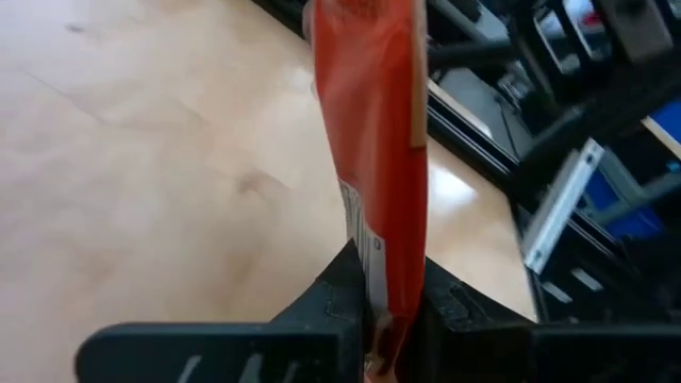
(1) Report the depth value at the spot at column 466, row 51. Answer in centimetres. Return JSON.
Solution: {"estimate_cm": 35.1}
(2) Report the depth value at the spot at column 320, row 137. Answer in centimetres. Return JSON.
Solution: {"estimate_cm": 27.1}
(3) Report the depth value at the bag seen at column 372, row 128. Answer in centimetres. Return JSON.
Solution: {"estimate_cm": 6.6}
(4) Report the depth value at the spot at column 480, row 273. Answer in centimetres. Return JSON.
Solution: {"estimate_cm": 28.4}
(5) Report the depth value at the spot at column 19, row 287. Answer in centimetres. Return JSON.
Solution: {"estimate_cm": 11.5}
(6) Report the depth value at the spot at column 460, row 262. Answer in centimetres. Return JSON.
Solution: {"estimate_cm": 27.7}
